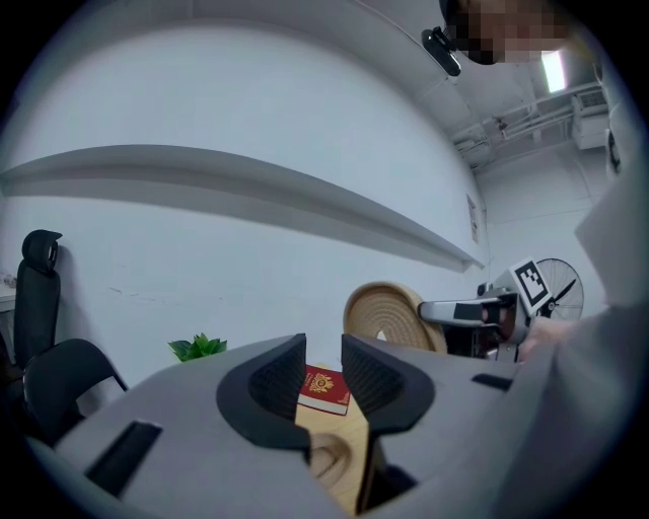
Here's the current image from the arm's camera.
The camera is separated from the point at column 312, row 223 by 66.6 centimeters.
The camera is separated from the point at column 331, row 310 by 68.0 centimeters.
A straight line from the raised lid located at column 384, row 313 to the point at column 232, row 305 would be 53.6 centimeters long.
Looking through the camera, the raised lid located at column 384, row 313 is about 20.1 centimeters away.
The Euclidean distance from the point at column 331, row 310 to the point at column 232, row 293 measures 42.2 centimeters.
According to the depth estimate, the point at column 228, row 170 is 46.8 centimeters from the camera.
